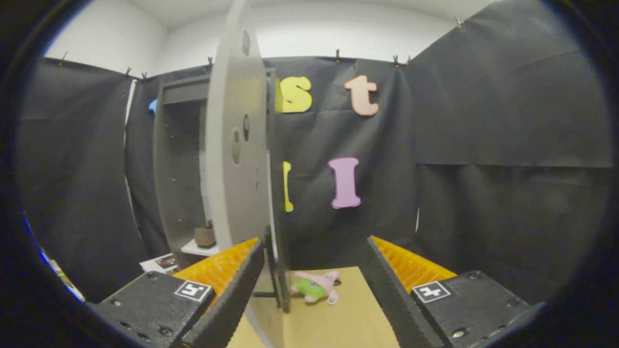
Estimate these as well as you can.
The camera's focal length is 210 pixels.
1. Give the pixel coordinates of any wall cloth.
column 470, row 153
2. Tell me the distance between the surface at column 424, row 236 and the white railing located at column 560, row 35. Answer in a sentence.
No white railing in view, so I can't say.
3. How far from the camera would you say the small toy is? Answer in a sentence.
Along the camera's viewing axis, the small toy is 0.723m out.
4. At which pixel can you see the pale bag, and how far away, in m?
There isn't a pale bag in this view.
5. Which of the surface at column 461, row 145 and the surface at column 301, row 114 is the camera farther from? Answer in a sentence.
In this photo, of the surface at column 461, row 145 and the surface at column 301, row 114, the more distant one is the surface at column 301, row 114.
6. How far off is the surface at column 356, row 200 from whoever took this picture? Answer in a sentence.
The distance between the lens and the surface at column 356, row 200 is 1.118m.
